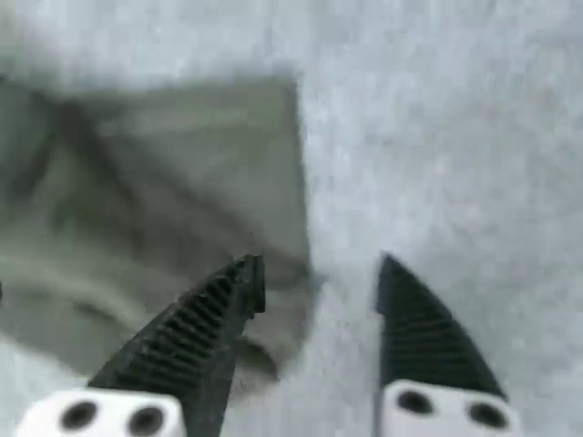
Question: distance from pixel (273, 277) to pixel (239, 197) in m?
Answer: Approximately 0.043 m.

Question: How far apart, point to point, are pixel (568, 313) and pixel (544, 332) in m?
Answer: Approximately 0.015 m.

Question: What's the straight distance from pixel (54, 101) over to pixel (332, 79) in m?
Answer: Approximately 0.108 m.

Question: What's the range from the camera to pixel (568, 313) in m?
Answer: Approximately 0.196 m.

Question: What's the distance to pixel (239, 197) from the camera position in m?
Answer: Approximately 0.177 m.

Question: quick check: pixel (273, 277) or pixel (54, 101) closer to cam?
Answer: Pixel (54, 101).

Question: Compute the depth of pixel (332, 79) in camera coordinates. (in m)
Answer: Approximately 0.154 m.

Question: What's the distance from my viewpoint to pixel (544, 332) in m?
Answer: Approximately 0.201 m.

